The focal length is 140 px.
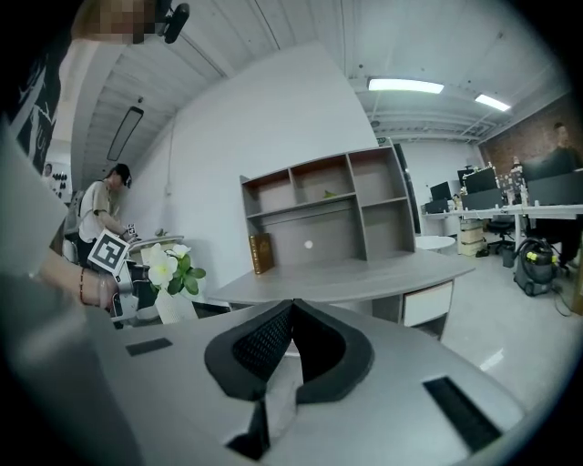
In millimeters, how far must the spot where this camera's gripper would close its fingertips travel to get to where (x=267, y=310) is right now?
23

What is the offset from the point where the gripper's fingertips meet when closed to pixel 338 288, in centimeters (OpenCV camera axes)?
(16.1, 12.9, 31.7)

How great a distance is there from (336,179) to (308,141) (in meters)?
0.32

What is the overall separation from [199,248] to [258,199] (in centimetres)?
72.6

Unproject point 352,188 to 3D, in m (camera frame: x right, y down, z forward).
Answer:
(0.321, -0.235, 0.681)

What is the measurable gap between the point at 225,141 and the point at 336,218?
3.534 feet

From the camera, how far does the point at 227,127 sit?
95.2cm

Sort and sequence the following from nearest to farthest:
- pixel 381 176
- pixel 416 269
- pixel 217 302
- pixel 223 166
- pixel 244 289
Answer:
pixel 416 269, pixel 244 289, pixel 381 176, pixel 223 166, pixel 217 302

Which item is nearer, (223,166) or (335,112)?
(335,112)

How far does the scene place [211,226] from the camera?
3.388 feet

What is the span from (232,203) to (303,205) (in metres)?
0.57

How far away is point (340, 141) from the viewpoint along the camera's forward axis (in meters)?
0.74

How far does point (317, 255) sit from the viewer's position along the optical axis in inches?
32.17

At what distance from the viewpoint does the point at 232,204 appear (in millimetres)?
964

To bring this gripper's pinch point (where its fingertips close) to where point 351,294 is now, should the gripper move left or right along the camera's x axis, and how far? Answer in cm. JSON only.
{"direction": "right", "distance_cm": 18.0}

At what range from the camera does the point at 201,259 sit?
1.09 meters

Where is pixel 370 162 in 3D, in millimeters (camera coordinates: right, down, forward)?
(459, -413, 690)

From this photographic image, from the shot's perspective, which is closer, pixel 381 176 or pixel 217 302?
pixel 381 176

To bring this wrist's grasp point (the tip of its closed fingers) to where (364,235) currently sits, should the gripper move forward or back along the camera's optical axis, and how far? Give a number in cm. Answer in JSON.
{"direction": "forward", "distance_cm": 50.7}

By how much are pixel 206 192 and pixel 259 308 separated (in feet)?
4.07

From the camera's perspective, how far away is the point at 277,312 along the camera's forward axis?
8.3cm

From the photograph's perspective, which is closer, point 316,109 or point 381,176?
point 381,176

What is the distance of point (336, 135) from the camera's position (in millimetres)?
744

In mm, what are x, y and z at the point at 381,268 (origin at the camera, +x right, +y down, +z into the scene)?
(359, 145, 488)

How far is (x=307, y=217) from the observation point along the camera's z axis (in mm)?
817

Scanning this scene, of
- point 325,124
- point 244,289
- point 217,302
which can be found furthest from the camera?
point 217,302

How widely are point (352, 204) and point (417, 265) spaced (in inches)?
17.86
